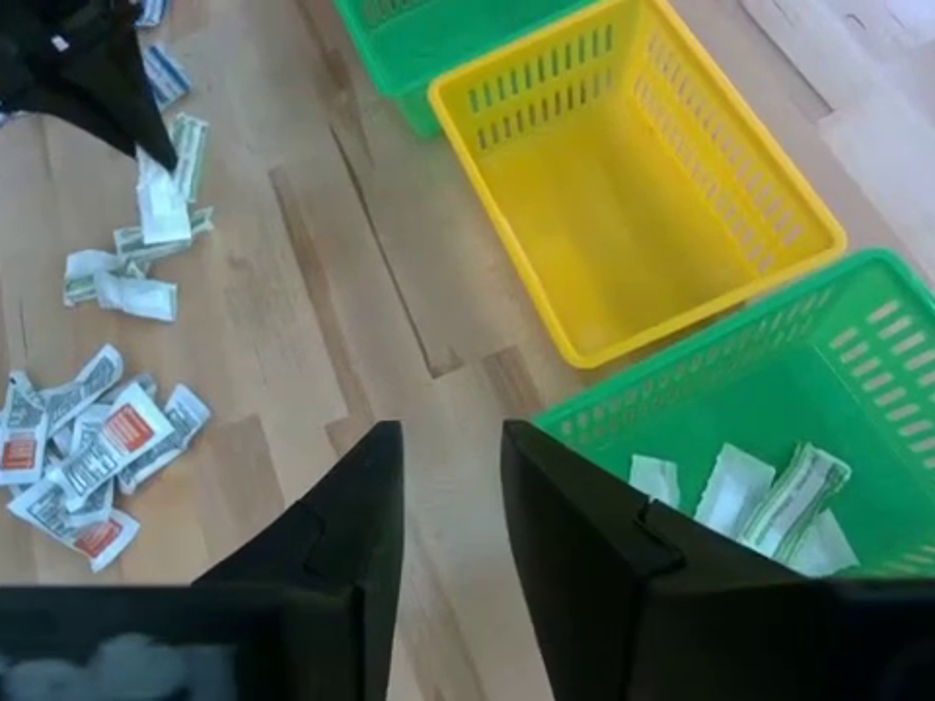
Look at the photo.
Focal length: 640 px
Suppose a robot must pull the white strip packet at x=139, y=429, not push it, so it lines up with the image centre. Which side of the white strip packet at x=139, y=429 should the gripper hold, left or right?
Right

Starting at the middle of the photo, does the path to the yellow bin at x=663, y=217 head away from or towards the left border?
Away from

